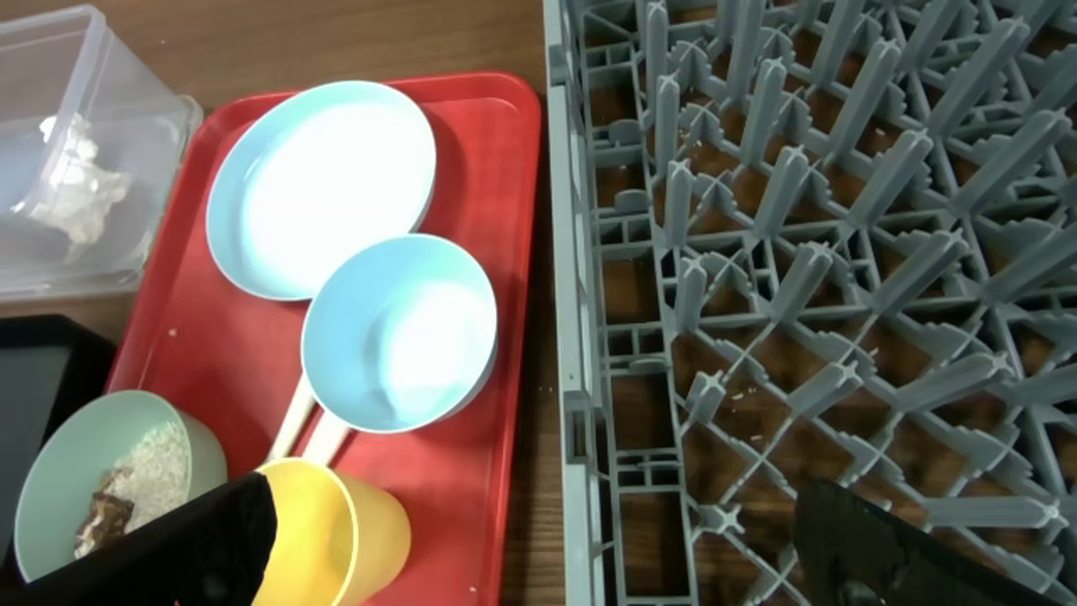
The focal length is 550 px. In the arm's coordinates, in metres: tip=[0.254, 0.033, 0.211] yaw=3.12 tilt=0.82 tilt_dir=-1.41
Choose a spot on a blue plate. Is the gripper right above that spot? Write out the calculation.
Blue plate: at (322, 187)
Going straight down, the gripper lands at: (595, 511)
Error right in the picture ≈ -0.210 m
Error up in the picture ≈ 0.232 m
Picture right, in the arm's axes = (cos(yaw), sin(yaw)) = (cos(3.12), sin(3.12)) = (-1.000, 0.022)
Picture up, in the arm's axes = (-sin(yaw), cos(yaw)) = (-0.022, -1.000)
Move = error right * picture right + error up * picture up = -0.210 * (-1.000, 0.022) + 0.232 * (-0.022, -1.000) = (0.205, -0.237) m
Goal = tip + move = (0.254, 0.033) + (0.205, -0.237) = (0.459, -0.204) m
Distance to move = sqrt(0.205^2 + (-0.237)^2) = 0.313 m
Lined up (within 0.02 m)? 0.313 >= 0.02, so no
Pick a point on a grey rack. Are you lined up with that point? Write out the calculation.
Grey rack: at (808, 253)
Going straight down, the gripper lands at: (595, 511)
Error right in the picture ≈ 0.096 m
Error up in the picture ≈ 0.105 m
Picture right, in the arm's axes = (cos(yaw), sin(yaw)) = (cos(3.12), sin(3.12)) = (-1.000, 0.022)
Picture up, in the arm's axes = (-sin(yaw), cos(yaw)) = (-0.022, -1.000)
Move = error right * picture right + error up * picture up = 0.096 * (-1.000, 0.022) + 0.105 * (-0.022, -1.000) = (-0.098, -0.103) m
Goal = tip + move = (0.254, 0.033) + (-0.098, -0.103) = (0.156, -0.070) m
Distance to move = sqrt((-0.098)^2 + (-0.103)^2) = 0.142 m
Lined up (within 0.02 m)? 0.142 >= 0.02, so no
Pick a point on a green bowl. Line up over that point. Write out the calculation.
Green bowl: at (110, 455)
Going straight down, the gripper lands at: (595, 511)
Error right in the picture ≈ -0.319 m
Error up in the picture ≈ 0.031 m
Picture right, in the arm's axes = (cos(yaw), sin(yaw)) = (cos(3.12), sin(3.12)) = (-1.000, 0.022)
Picture up, in the arm's axes = (-sin(yaw), cos(yaw)) = (-0.022, -1.000)
Move = error right * picture right + error up * picture up = -0.319 * (-1.000, 0.022) + 0.031 * (-0.022, -1.000) = (0.318, -0.038) m
Goal = tip + move = (0.254, 0.033) + (0.318, -0.038) = (0.572, -0.005) m
Distance to move = sqrt(0.318^2 + (-0.038)^2) = 0.320 m
Lined up already (within 0.02 m)? 0.320 >= 0.02, so no
